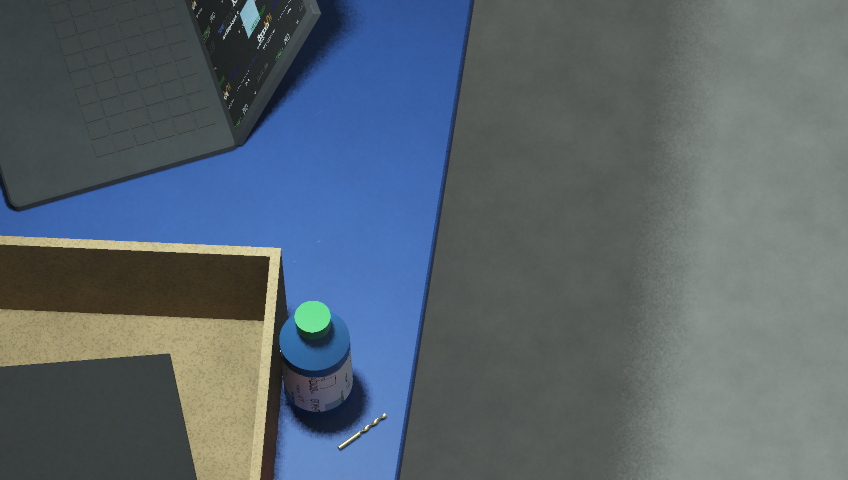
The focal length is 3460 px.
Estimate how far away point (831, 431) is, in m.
3.947
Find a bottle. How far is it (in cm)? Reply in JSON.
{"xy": [316, 361], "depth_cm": 290.8}
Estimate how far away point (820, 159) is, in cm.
412.5
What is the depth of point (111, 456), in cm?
289.1
